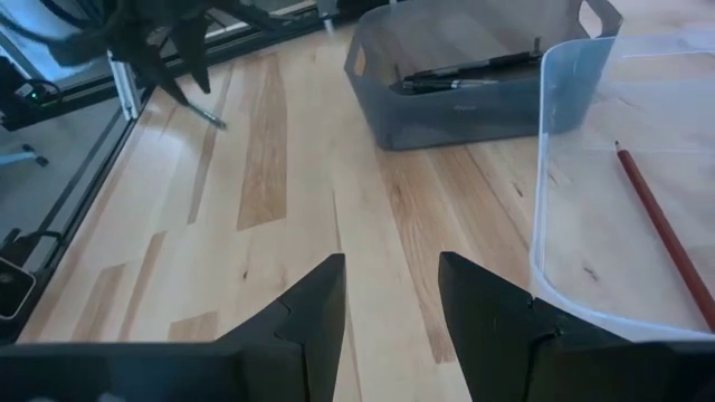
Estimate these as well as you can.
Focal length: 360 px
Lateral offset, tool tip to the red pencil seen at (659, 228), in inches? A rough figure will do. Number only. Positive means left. -7
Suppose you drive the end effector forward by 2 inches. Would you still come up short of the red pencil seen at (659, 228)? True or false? true
